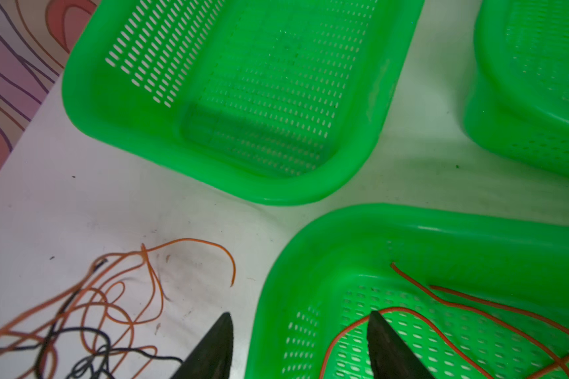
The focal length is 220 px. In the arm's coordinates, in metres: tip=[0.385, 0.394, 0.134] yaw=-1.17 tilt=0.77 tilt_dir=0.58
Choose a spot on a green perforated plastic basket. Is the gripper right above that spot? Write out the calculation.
Green perforated plastic basket: pixel (546, 114)
Spot straight below the gripper: (316, 292)
Error right in the image ~ 0.137 m
Error up in the image ~ 0.095 m
Image right, in the arm's axes = (cos(yaw), sin(yaw)) = (cos(-1.17), sin(-1.17)) = (0.390, -0.921)
Image up, in the arm's axes = (-sin(yaw), cos(yaw)) = (0.921, 0.390)
Move = error right * image right + error up * image up = 0.137 * (0.390, -0.921) + 0.095 * (0.921, 0.390) = (0.141, -0.089) m
Target = tip + move = (0.385, 0.394) + (0.141, -0.089) = (0.526, 0.305) m
Length of the move = sqrt(0.141**2 + (-0.089)**2) = 0.167 m
Lined up (within 0.02 m)? 0.167 >= 0.02, so no
